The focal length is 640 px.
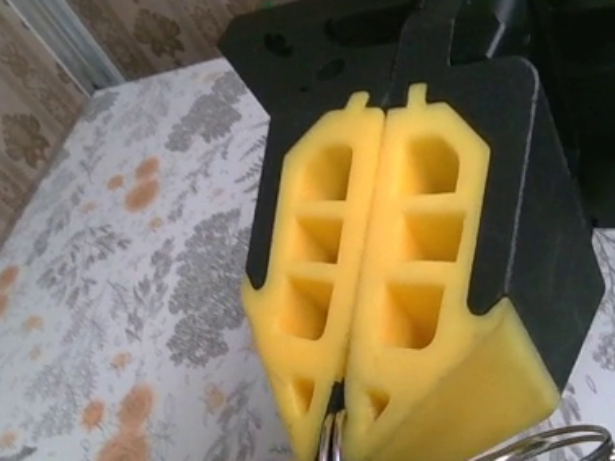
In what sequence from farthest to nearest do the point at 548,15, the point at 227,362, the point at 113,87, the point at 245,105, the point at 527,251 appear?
the point at 113,87 → the point at 245,105 → the point at 227,362 → the point at 548,15 → the point at 527,251

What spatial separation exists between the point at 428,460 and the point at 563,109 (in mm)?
70

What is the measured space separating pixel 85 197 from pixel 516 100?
0.640 m

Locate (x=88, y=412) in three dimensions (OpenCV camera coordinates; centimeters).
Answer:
(-16.4, 13.7, 47.2)

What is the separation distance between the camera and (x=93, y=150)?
0.737m

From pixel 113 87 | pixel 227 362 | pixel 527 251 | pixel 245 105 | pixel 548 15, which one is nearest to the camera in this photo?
pixel 527 251

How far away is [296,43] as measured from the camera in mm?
134

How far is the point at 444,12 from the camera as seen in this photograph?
0.360 ft

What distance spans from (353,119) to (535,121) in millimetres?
32

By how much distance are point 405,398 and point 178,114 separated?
65.2 cm

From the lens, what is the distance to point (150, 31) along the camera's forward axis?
0.823 meters

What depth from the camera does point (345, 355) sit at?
4.01 inches

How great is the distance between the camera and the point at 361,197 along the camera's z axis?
4.21 inches

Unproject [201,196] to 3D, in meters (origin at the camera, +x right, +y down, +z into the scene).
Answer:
(-0.097, -0.031, 0.590)

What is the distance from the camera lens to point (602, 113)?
0.400 feet

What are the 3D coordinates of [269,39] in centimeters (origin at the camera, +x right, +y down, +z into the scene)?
(-0.8, -4.0, 13.7)

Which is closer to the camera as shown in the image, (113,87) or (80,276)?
(80,276)

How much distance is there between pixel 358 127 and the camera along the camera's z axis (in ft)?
0.364

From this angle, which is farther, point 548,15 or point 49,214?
point 49,214

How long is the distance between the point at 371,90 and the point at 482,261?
40 millimetres

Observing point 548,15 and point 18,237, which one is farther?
point 18,237

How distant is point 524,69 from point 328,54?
0.155 ft

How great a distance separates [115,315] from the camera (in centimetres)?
53.3
